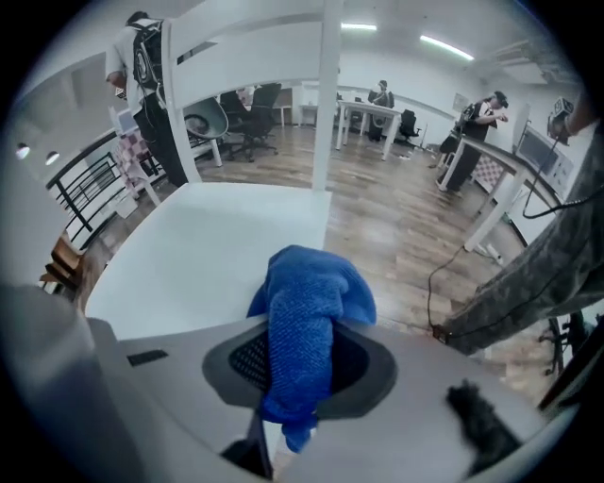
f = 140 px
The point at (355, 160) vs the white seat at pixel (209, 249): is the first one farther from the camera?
yes
